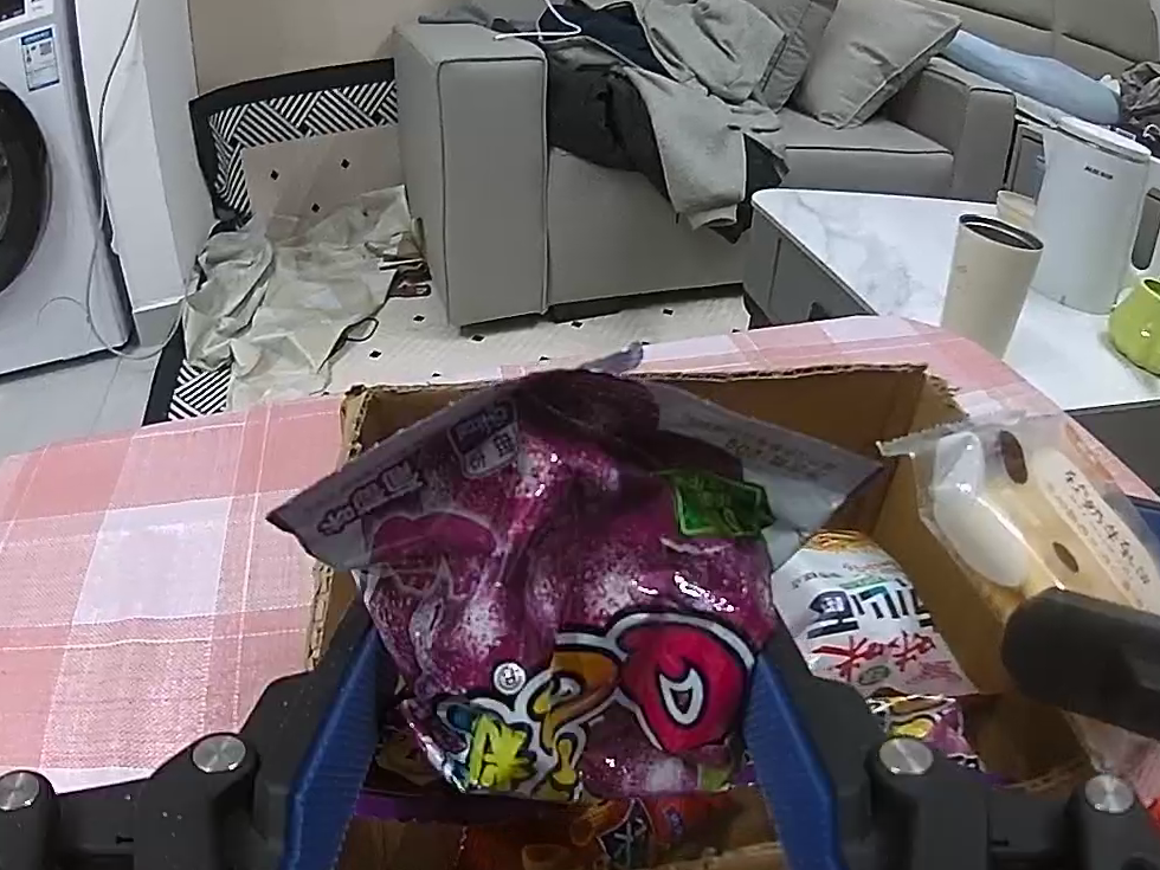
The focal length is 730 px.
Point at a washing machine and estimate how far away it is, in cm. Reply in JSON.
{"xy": [21, 250], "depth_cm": 108.7}
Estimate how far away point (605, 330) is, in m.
1.388
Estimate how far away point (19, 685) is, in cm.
22.8
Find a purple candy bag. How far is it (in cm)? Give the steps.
Position in the image: (567, 549)
Edge pixels: (336, 472), (751, 665)
Span in the image = sqrt((751 - 336)**2 + (665 - 472)**2) = 458 px
True span ~ 6.4 cm
Distance = focal length * true span / span in the image = 730 * 6.4 / 458 = 10.2 cm
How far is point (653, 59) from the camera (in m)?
1.317
